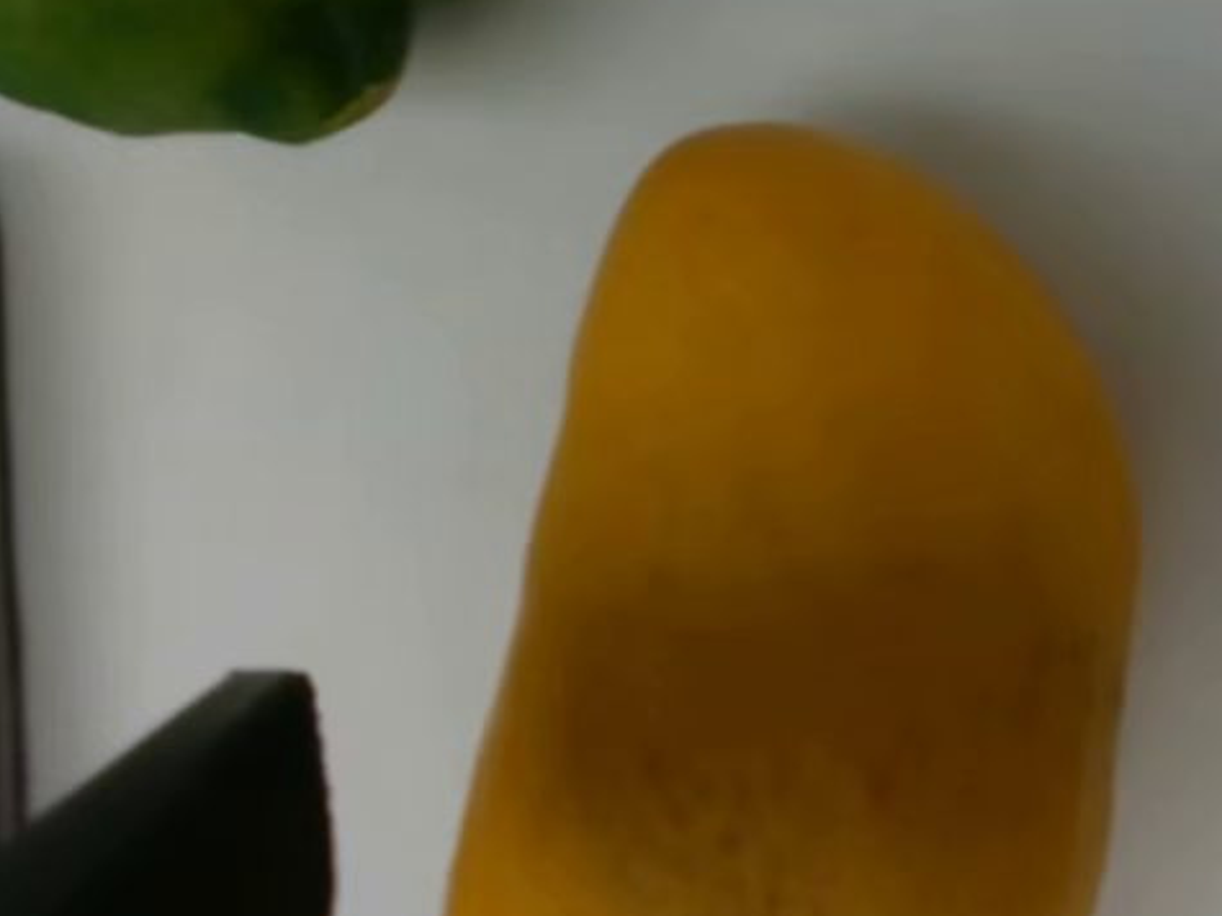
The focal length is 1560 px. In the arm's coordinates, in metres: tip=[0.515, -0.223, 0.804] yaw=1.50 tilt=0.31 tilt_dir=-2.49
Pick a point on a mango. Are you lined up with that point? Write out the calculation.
Mango: pixel (814, 572)
Going straight down, the gripper lands at: (877, 665)
Error right in the picture ≈ -0.006 m
Error up in the picture ≈ 0.008 m
Picture right, in the arm's axes = (cos(yaw), sin(yaw)) = (cos(1.50), sin(1.50)) = (0.071, 0.997)
Picture up, in the arm's axes = (-sin(yaw), cos(yaw)) = (-0.997, 0.071)
Move = error right × picture right + error up × picture up = -0.006 × (0.071, 0.997) + 0.008 × (-0.997, 0.071) = (-0.008, -0.005) m
New position = tip + move = (0.515, -0.223) + (-0.008, -0.005) = (0.507, -0.228) m
Length of the move = √((-0.008)² + (-0.005)²) = 0.009 m
Lined up (within 0.02 m)? 0.009 < 0.02, so yes
